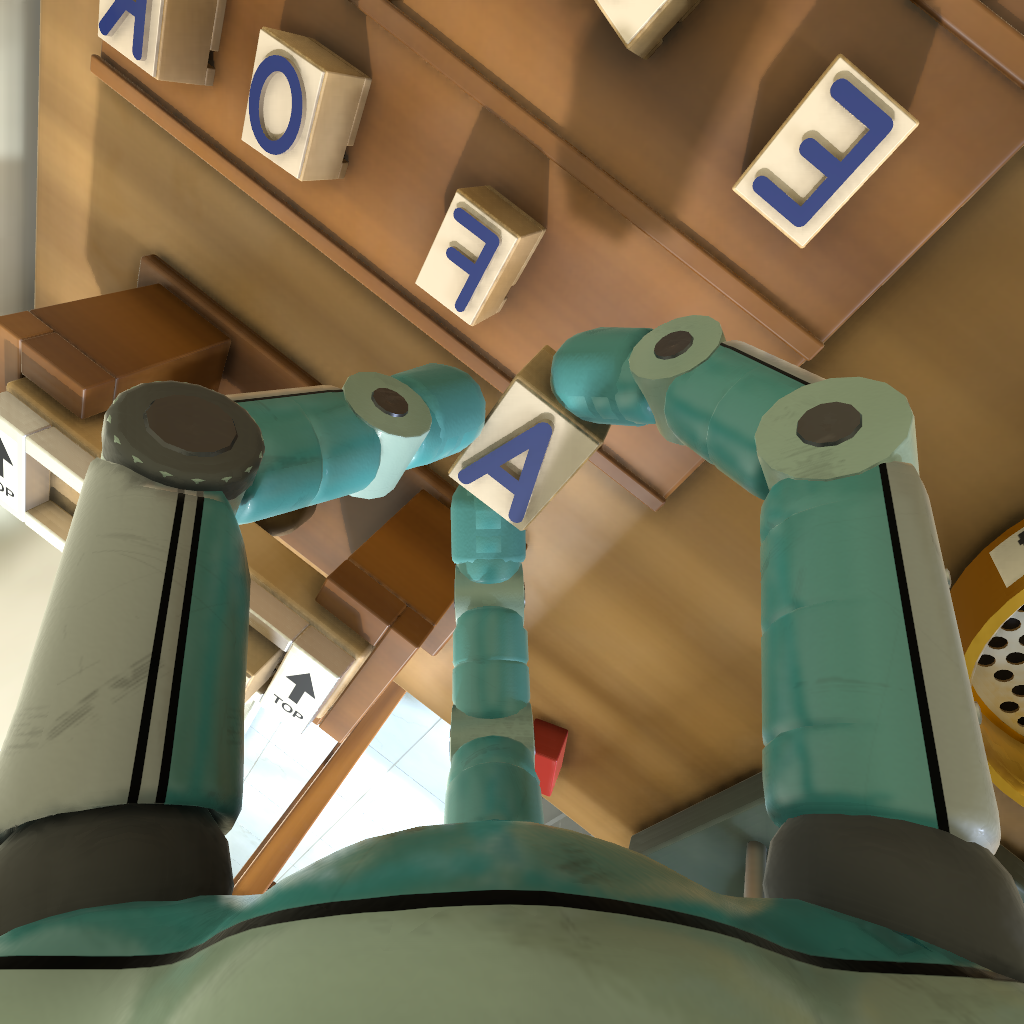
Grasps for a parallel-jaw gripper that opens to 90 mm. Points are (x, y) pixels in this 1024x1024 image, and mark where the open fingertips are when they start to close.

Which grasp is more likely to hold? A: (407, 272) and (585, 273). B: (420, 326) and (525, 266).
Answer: A

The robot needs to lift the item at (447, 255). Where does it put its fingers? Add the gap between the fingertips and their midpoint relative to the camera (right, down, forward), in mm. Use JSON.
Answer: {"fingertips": [[430, 207], [547, 297]], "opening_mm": 45, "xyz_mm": [-7, -80, 184]}

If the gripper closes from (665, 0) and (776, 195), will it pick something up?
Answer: No

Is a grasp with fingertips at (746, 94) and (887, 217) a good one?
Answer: Yes

